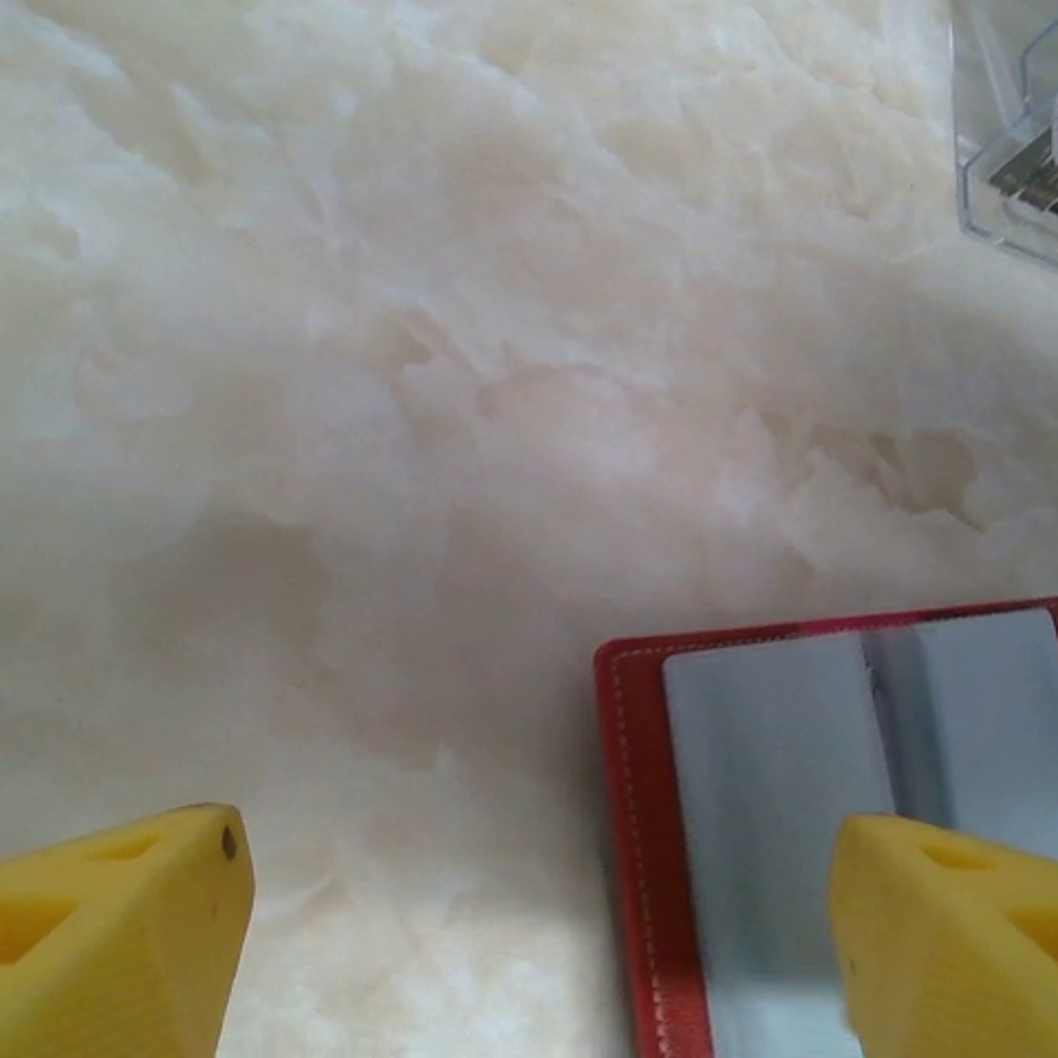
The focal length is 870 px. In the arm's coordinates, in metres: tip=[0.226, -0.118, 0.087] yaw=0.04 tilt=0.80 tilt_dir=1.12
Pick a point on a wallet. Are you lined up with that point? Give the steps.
Wallet: pixel (948, 717)
Spot straight below the gripper: (359, 802)
Error right in the picture ≈ 0.129 m
Error up in the picture ≈ 0.018 m
Picture right, in the arm's axes = (cos(yaw), sin(yaw)) = (cos(0.04), sin(0.04)) = (0.999, 0.040)
Picture up, in the arm's axes = (-sin(yaw), cos(yaw)) = (-0.040, 0.999)
Move = error right * picture right + error up * picture up = 0.129 * (0.999, 0.040) + 0.018 * (-0.040, 0.999) = (0.128, 0.023) m
Target = tip + move = (0.226, -0.118) + (0.128, 0.023) = (0.354, -0.095) m
Length of the move = sqrt(0.128^2 + 0.023^2) = 0.130 m
Lined up (within 0.02 m)? 0.130 >= 0.02, so no
